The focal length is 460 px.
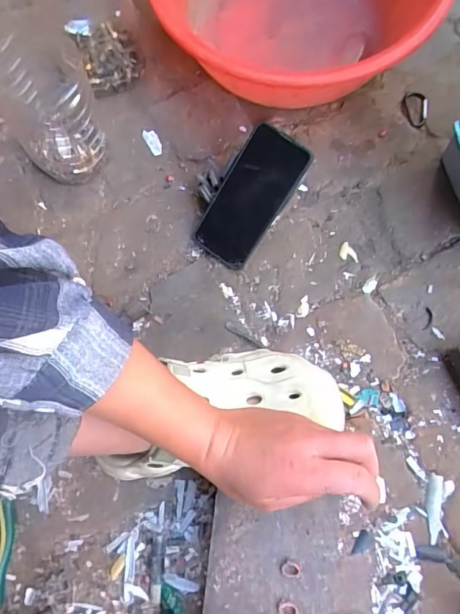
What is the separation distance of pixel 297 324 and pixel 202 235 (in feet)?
0.511

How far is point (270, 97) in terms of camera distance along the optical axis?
0.529 metres

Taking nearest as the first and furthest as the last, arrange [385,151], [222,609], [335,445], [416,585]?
[335,445]
[222,609]
[416,585]
[385,151]

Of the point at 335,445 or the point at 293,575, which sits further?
the point at 293,575

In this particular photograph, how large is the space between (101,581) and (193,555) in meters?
0.099

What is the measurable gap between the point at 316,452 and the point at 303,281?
0.867 feet

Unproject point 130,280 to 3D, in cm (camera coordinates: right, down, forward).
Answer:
(-12.2, -3.3, 56.2)

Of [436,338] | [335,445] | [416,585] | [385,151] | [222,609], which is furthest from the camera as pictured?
[385,151]

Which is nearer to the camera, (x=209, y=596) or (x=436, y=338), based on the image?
(x=209, y=596)

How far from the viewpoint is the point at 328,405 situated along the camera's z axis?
1.234ft

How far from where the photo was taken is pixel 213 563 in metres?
0.423

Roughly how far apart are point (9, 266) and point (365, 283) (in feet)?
1.369

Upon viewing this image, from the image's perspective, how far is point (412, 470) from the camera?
1.592 feet

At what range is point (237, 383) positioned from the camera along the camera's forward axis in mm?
409

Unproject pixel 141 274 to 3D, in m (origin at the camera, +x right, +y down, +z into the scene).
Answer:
(-0.109, -0.040, 0.561)

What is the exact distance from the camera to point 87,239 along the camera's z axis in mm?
579

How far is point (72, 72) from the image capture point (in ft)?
1.644

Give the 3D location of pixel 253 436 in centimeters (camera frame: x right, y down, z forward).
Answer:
(1.8, 9.5, 33.6)

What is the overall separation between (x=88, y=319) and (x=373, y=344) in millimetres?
354

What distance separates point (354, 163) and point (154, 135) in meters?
0.262

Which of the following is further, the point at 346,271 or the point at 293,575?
the point at 346,271

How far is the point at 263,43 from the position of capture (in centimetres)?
63.8

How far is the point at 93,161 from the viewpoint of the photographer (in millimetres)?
579
